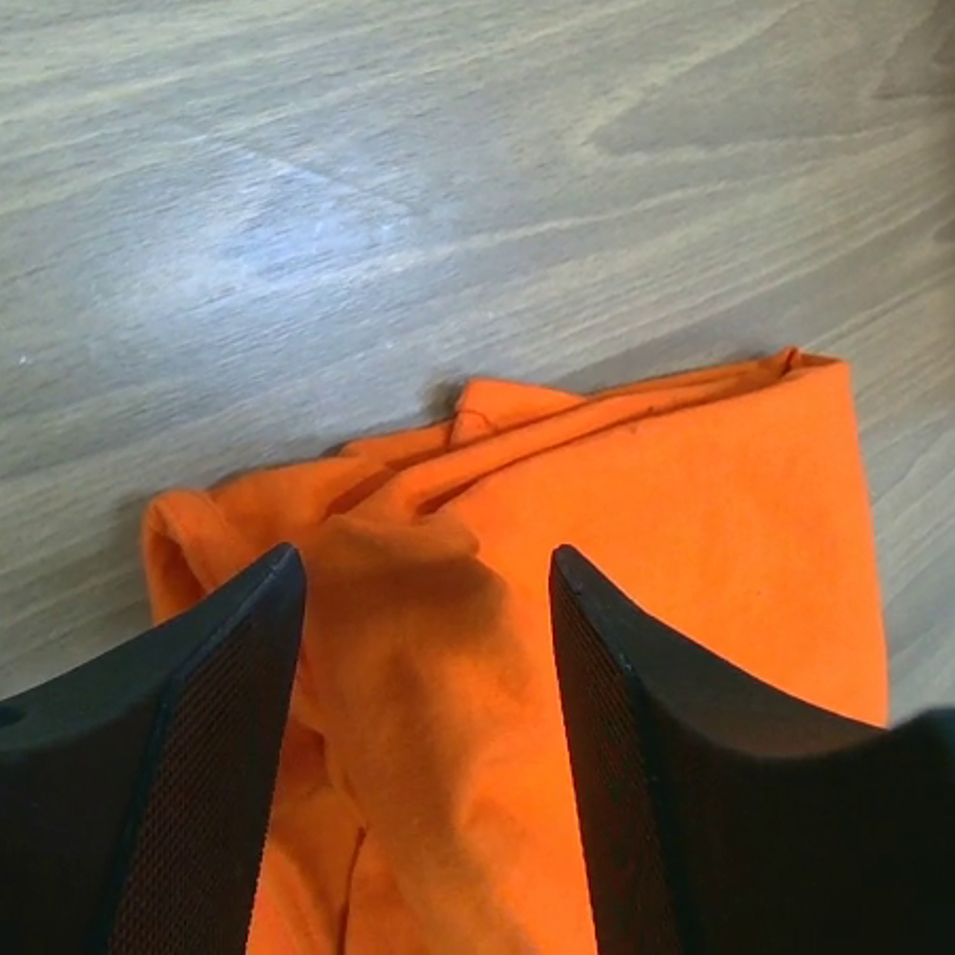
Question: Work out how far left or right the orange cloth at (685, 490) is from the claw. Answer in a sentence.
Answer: Relative to the jaws, the side-to-side position of the orange cloth at (685, 490) is 0.068 m to the right.

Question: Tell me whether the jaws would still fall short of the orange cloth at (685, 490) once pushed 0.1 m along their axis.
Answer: No.

